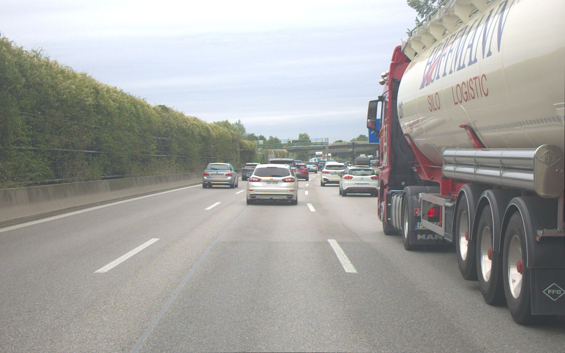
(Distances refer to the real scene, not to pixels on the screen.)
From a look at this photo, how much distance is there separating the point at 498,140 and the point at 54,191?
19796 mm

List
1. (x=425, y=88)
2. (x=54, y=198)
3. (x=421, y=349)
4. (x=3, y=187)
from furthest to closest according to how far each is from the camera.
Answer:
(x=54, y=198) > (x=3, y=187) > (x=425, y=88) > (x=421, y=349)

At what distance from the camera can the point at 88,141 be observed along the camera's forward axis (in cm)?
3470

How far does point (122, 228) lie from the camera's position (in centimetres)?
2281

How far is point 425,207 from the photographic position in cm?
1583

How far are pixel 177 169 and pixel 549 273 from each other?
49785 millimetres

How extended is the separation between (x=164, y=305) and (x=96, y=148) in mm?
27714

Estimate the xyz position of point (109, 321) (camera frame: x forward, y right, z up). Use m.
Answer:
(9.63, -1.63, -1.41)

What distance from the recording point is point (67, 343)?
8427 millimetres

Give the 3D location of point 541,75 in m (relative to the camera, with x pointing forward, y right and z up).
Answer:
(8.73, 2.25, 0.84)

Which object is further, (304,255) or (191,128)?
(191,128)

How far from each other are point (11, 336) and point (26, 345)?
0.53m

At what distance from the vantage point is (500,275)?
34.9 ft

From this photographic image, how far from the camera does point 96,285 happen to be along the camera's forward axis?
12.1 m

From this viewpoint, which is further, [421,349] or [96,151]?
[96,151]

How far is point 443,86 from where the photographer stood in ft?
46.0

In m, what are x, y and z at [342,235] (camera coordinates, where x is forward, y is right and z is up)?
(20.80, 1.28, -1.29)

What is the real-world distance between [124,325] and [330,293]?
3106 mm

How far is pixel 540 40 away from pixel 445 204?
275 inches

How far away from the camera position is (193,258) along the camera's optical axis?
15.8m

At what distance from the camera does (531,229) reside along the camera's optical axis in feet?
29.7

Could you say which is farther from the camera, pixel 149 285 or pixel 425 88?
pixel 425 88

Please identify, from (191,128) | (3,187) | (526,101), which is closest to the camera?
(526,101)
